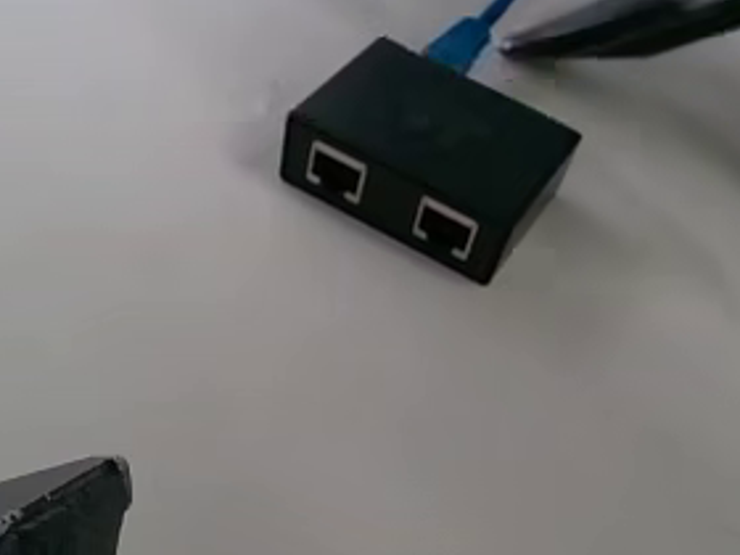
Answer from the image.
To grasp the small black box, the gripper must open about 5.5 centimeters.
Measured from the camera, the small black box is 21.8 centimeters away.
